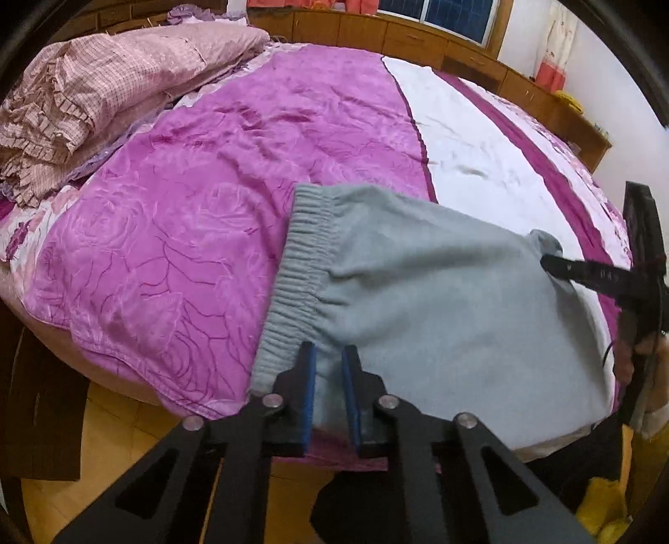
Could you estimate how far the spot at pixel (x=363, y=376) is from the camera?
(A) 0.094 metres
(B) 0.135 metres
(A) 0.094 metres
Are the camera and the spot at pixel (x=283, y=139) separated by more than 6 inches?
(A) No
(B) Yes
(B) Yes
